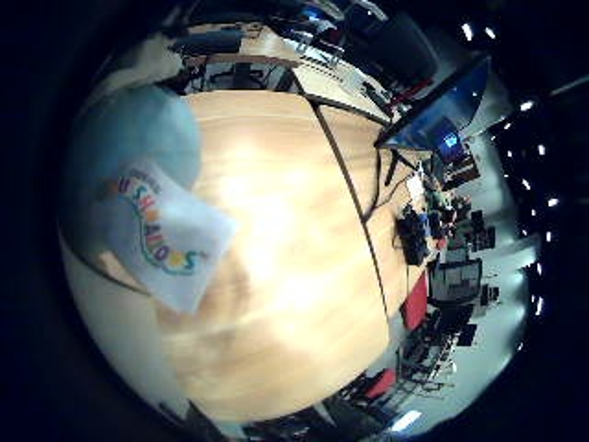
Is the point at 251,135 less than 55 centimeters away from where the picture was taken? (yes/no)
Yes

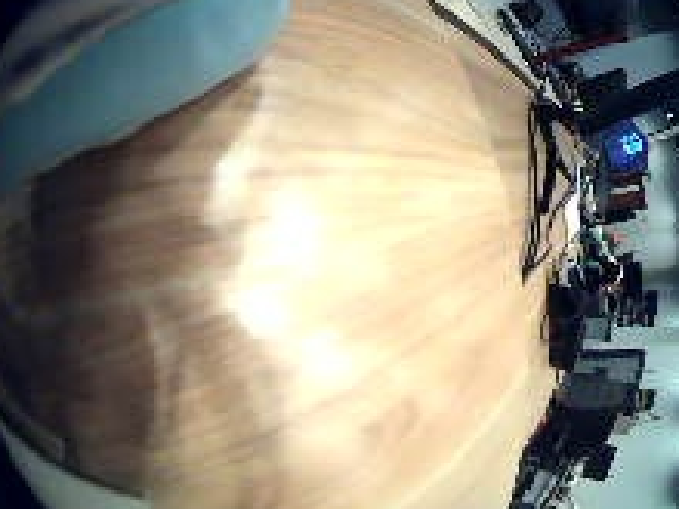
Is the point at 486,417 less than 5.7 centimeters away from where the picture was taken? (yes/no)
No

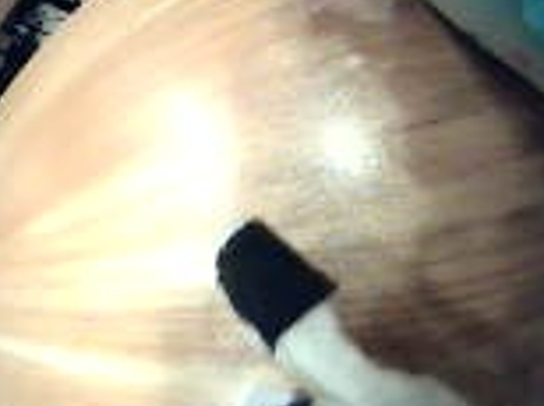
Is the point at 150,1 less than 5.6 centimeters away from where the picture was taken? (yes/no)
No

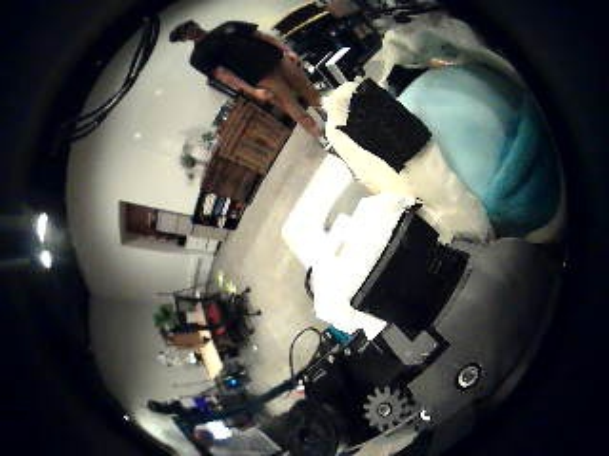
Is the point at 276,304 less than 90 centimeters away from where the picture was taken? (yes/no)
No

